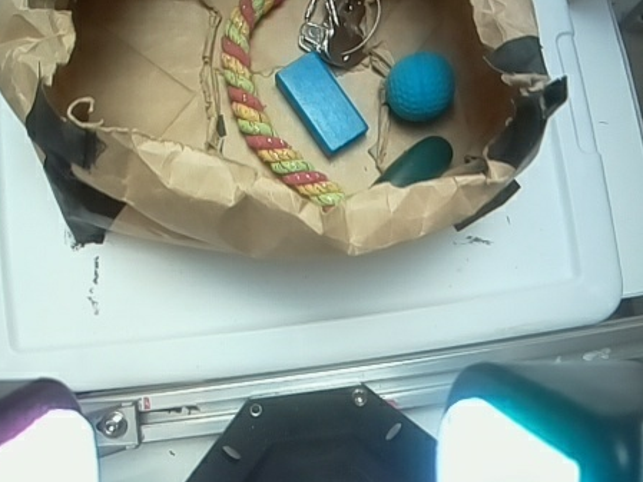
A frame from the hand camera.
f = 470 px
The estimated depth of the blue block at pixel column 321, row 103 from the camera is 29.7 centimeters.
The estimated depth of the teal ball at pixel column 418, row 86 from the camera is 28.6 centimeters.
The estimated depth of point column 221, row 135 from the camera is 29.9 centimeters.
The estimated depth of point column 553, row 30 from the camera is 33.8 centimeters.
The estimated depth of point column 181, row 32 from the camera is 30.3 centimeters.
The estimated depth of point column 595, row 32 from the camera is 34.4 centimeters.
